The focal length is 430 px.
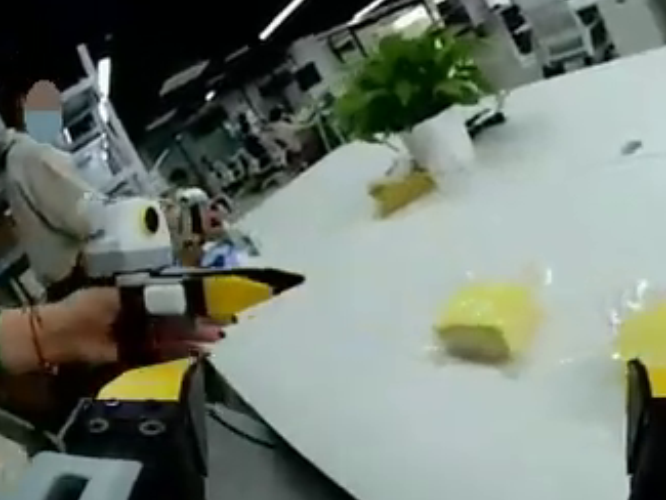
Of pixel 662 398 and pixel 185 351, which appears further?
pixel 185 351

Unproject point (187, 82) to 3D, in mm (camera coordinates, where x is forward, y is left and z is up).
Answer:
(5402, 2074, 2174)

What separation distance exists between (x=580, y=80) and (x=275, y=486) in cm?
114.6

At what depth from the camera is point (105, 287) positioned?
0.333 m

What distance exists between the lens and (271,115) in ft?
18.375

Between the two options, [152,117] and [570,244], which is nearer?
[570,244]

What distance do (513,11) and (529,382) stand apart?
225.54 inches

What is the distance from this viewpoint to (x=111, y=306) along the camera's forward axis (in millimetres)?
328

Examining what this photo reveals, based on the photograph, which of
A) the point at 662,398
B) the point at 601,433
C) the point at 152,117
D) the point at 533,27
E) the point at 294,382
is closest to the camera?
the point at 662,398

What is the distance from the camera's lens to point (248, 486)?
0.422m

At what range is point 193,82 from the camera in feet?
17.801

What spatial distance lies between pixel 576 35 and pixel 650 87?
2721 millimetres

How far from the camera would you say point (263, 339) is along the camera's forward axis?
73.1 cm

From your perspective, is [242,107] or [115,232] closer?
[115,232]

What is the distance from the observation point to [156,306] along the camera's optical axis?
30.6 centimetres

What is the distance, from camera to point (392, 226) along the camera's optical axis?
33.12 inches

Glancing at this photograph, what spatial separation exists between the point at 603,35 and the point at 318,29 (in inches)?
155.51

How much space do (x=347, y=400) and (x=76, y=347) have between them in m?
0.288

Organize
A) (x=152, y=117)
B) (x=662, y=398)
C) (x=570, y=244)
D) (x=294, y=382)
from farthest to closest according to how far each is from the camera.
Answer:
1. (x=152, y=117)
2. (x=294, y=382)
3. (x=570, y=244)
4. (x=662, y=398)

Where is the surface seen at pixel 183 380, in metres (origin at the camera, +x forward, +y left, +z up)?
(0.106, 0.040, -0.035)

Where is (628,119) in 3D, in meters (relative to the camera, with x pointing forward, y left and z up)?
(0.610, -0.518, 0.218)

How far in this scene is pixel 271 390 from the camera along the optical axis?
57.6 cm

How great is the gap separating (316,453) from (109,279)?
0.260 m
